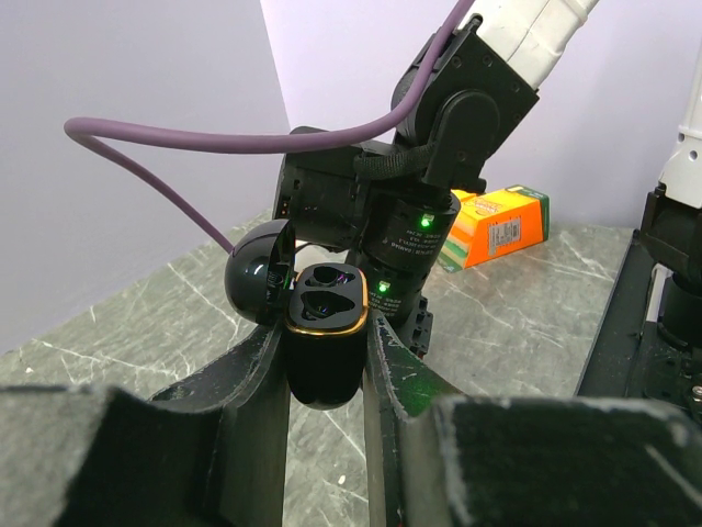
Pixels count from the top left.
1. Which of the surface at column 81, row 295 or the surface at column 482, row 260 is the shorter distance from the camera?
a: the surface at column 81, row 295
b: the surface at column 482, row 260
b: the surface at column 482, row 260
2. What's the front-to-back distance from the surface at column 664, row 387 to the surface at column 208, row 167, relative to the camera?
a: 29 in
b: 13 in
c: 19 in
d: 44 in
c: 19 in
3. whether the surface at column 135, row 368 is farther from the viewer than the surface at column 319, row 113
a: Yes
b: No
b: No
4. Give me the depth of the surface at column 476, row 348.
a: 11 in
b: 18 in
b: 18 in
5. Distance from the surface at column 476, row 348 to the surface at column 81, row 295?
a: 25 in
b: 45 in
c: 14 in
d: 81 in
a: 25 in
